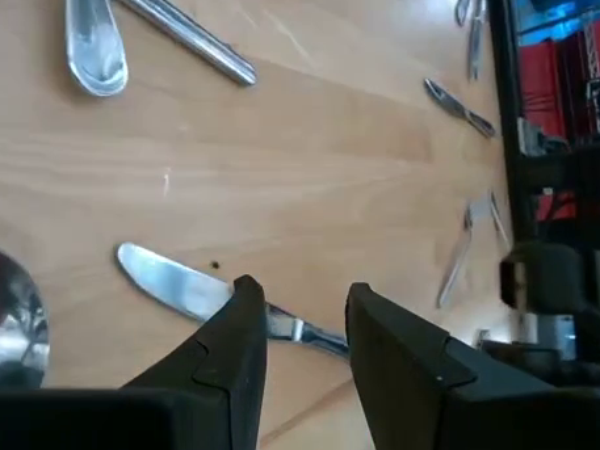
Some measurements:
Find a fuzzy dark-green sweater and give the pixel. No fuzzy dark-green sweater in view.
Where in the image do you see a knife, and how far from the camera (in meters)? [184, 285], 0.178 metres
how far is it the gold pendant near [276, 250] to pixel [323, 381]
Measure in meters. Not in view.
